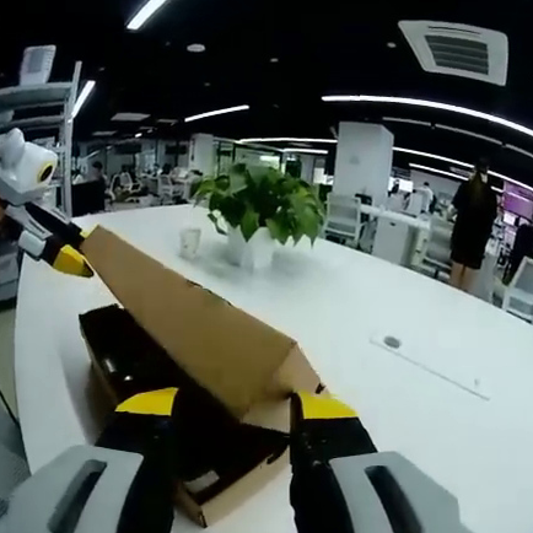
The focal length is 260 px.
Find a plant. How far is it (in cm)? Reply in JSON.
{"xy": [253, 199], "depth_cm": 63.5}
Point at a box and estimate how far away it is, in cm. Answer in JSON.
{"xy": [248, 365], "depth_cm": 10.3}
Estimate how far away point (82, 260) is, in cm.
25.0
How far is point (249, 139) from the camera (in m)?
5.59
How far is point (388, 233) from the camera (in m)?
2.68
